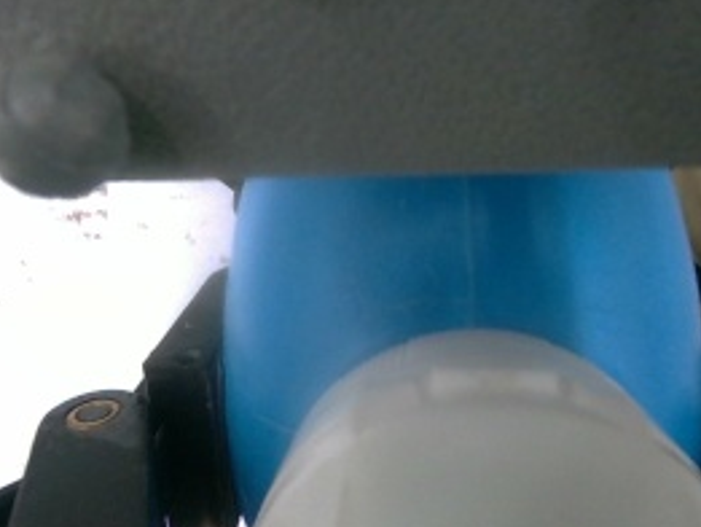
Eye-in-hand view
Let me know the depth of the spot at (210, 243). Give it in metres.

0.292

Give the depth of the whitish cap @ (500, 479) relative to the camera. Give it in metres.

0.052

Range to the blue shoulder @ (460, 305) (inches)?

2.7

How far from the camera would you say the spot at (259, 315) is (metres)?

0.076

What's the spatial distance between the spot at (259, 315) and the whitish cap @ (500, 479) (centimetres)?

3.8

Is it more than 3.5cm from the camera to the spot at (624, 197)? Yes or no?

Yes

